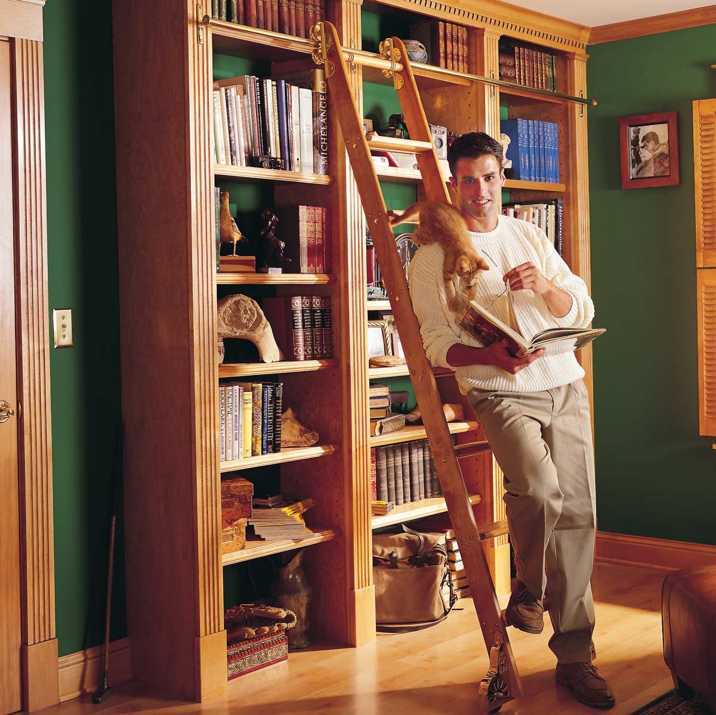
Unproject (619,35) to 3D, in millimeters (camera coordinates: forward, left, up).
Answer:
(4695, -1255, 1546)

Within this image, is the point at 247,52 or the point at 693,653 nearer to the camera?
the point at 693,653

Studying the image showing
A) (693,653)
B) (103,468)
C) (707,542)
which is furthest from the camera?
(707,542)

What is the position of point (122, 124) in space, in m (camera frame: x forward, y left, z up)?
(3.36, 0.81, 0.80)

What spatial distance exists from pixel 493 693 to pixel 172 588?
3.62 feet

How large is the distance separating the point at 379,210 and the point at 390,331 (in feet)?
2.54

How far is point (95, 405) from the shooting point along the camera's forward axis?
333 centimetres

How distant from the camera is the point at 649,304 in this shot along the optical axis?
15.5ft

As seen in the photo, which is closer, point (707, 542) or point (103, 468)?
point (103, 468)

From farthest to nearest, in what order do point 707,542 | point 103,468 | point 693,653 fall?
point 707,542, point 103,468, point 693,653

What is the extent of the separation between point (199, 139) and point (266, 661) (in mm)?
1802

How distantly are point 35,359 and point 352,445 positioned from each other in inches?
46.4

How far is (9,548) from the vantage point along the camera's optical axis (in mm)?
3082

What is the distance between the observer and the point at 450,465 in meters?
3.21

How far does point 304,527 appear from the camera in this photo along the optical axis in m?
3.59

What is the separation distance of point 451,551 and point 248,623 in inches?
40.8

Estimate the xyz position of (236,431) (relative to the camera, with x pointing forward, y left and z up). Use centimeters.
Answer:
(335, 42, -25)

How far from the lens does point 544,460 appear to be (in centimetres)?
302

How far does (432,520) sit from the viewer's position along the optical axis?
14.2 feet

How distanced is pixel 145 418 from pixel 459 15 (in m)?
2.17

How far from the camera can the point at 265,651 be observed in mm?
3426

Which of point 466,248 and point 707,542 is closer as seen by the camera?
point 466,248

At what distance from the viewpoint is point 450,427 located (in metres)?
4.00
